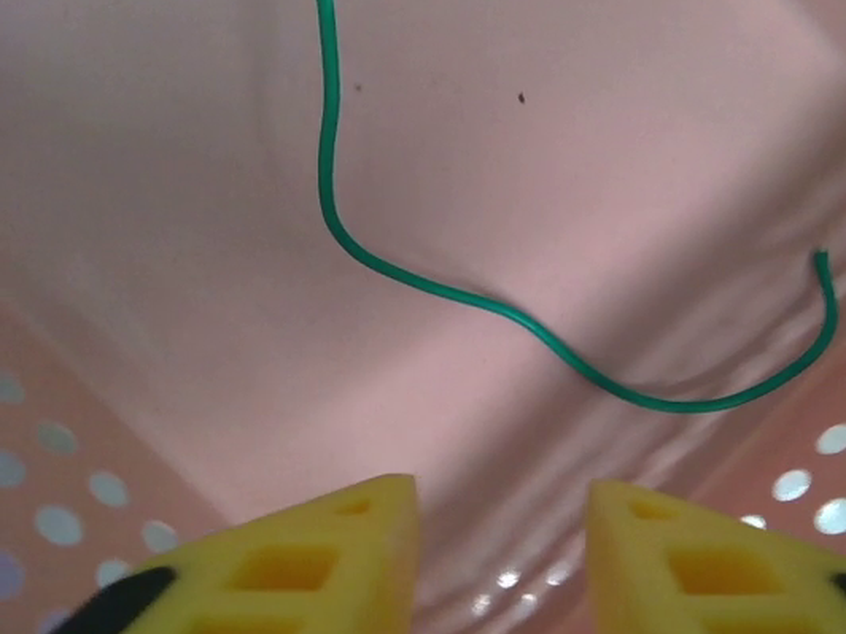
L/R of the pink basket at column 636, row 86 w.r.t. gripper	Right
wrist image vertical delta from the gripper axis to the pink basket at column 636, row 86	Up 47 mm
